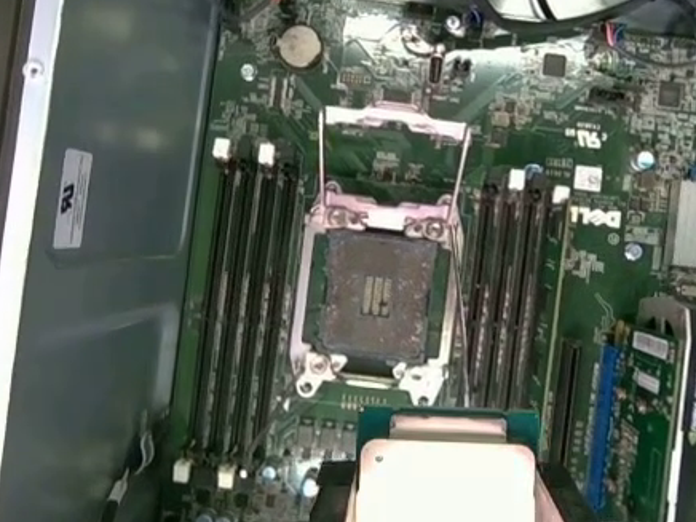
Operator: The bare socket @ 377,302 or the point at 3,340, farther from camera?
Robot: the bare socket @ 377,302
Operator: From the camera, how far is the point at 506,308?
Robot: 30 cm
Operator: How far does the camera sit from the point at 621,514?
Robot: 26 cm
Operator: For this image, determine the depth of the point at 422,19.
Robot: 30 cm
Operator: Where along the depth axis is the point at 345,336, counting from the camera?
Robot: 30 cm
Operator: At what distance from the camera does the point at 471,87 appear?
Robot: 30 cm
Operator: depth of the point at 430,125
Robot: 25 cm
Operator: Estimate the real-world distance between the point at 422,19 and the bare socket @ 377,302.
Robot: 14 cm
